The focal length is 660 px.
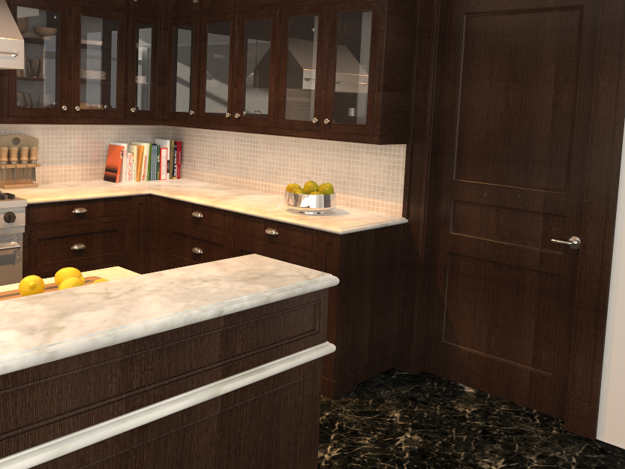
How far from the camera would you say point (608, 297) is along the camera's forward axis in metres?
3.22

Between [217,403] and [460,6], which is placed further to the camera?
[460,6]

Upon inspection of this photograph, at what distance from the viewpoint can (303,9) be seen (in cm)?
384

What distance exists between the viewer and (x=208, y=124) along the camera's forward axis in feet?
14.8

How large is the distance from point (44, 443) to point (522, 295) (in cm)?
286

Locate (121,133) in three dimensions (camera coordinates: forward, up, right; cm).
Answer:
(497, 76, -145)

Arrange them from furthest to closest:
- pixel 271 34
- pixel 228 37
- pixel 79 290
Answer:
1. pixel 228 37
2. pixel 271 34
3. pixel 79 290

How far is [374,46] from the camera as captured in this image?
3.54 m

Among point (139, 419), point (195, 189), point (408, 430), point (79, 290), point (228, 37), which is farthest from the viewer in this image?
point (195, 189)

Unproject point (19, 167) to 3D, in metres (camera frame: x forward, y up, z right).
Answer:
(4.28, 0.44, -1.93)

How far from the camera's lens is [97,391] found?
131cm

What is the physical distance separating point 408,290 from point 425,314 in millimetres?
179

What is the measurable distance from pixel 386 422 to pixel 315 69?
77.8 inches

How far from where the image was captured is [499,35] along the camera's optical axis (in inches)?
137

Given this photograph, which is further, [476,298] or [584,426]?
[476,298]

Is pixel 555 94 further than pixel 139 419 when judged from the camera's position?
Yes

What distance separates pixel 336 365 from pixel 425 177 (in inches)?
45.4

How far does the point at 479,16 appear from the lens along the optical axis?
3.54 metres

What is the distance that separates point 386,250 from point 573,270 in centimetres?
98

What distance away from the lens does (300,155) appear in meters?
4.40

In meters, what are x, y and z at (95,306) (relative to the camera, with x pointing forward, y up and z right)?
(1.41, -0.15, -0.46)

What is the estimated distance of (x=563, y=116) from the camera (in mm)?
3327

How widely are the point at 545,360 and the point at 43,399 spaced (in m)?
2.91
